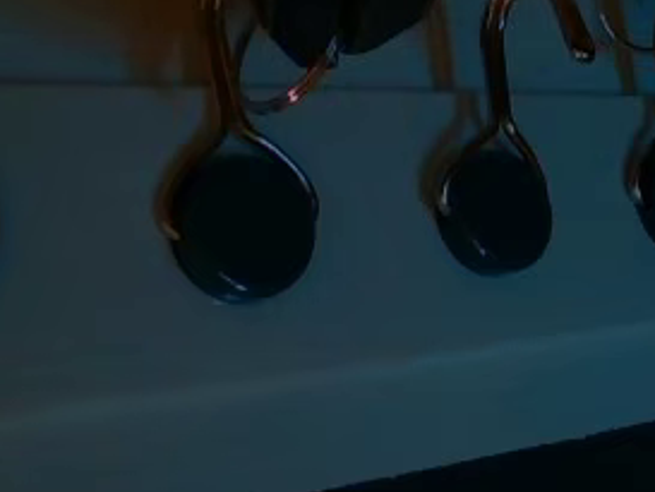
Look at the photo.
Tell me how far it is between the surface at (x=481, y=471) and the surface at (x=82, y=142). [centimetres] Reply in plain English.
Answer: Measured in 3D, the distance from the surface at (x=481, y=471) to the surface at (x=82, y=142) is 7.5 centimeters.
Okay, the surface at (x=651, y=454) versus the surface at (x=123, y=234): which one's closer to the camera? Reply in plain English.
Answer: Between the surface at (x=651, y=454) and the surface at (x=123, y=234), the one more in the foreground is the surface at (x=123, y=234).
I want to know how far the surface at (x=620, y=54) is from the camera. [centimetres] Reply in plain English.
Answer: The z-distance from the camera to the surface at (x=620, y=54) is 17.0 centimeters.
